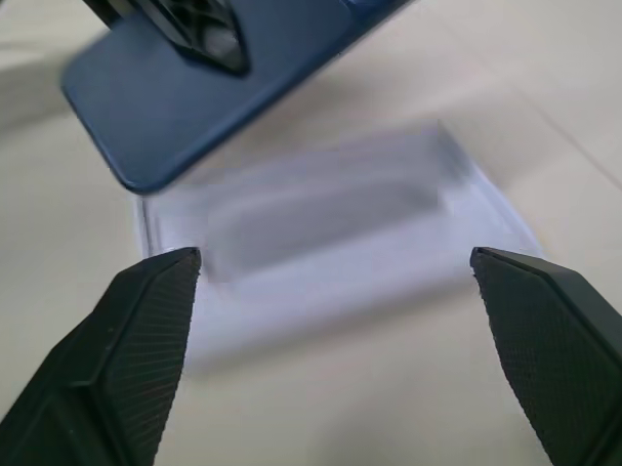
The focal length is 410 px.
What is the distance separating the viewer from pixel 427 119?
0.254 metres

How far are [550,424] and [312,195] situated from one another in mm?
162

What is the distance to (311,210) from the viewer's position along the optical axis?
211 mm

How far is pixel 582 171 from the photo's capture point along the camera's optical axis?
22.8 centimetres

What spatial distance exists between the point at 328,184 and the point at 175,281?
14.9 centimetres

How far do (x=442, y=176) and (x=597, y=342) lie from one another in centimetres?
17.4

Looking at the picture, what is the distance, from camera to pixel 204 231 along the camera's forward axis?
0.200 meters

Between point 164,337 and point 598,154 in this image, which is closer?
point 164,337

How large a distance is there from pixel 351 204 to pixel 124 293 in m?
0.157

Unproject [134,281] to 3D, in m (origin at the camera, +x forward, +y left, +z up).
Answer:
(0.071, 0.032, -0.009)

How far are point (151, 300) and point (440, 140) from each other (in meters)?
0.213

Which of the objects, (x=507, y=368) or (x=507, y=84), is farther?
(x=507, y=84)

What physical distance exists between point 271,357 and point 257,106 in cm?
9.5

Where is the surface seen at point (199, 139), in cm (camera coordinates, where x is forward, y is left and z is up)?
(14.6, 4.1, 3.4)

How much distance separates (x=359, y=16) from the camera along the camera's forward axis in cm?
13.3

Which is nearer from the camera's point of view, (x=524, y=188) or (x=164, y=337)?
(x=164, y=337)

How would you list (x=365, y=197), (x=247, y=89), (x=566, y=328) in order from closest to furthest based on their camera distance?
(x=566, y=328) → (x=247, y=89) → (x=365, y=197)

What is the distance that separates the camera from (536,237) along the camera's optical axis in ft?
0.651

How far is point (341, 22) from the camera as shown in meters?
0.135

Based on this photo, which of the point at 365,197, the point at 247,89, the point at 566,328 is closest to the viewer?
the point at 566,328

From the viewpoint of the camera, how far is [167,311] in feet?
0.248

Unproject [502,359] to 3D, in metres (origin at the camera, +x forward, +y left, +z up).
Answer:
(0.086, -0.041, -0.027)

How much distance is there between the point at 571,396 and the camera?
66 mm
